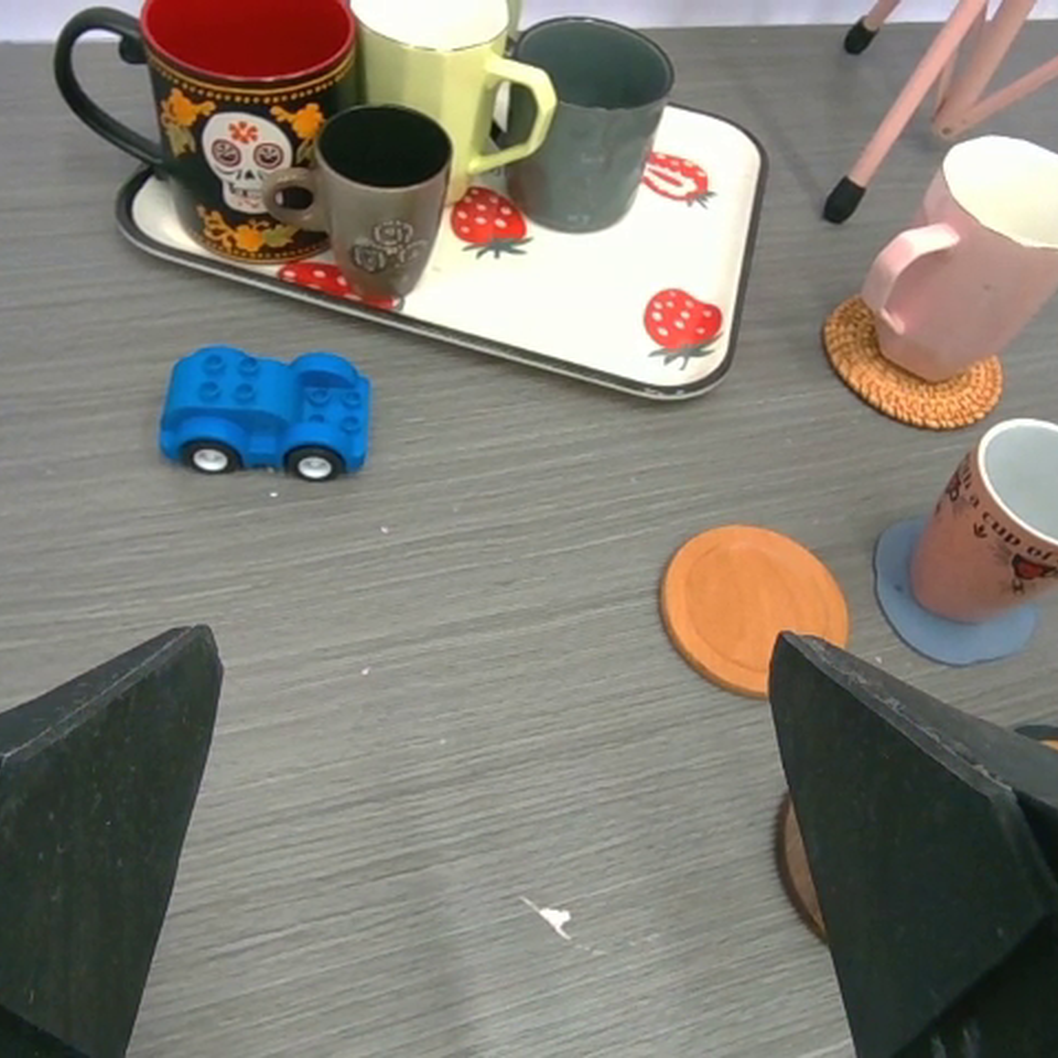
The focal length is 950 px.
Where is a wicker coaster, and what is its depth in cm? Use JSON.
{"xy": [933, 406], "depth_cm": 53.5}
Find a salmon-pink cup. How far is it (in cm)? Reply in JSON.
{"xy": [1026, 486], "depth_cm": 42.4}
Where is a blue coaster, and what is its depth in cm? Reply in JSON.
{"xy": [959, 644], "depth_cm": 45.4}
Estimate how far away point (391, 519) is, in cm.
45.4
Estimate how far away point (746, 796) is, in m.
0.402
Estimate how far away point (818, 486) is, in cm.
50.0
